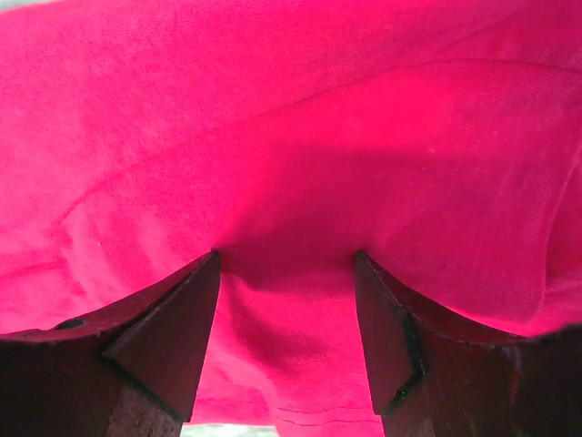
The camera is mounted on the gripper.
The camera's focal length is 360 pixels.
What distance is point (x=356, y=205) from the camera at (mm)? 136 mm
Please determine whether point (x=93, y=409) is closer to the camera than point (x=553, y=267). yes
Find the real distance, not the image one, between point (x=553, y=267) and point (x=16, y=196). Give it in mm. 211 mm
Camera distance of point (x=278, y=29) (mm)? 110 mm
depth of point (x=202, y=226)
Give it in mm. 142 mm
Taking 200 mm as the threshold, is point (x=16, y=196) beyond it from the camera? no
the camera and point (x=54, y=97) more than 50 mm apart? yes
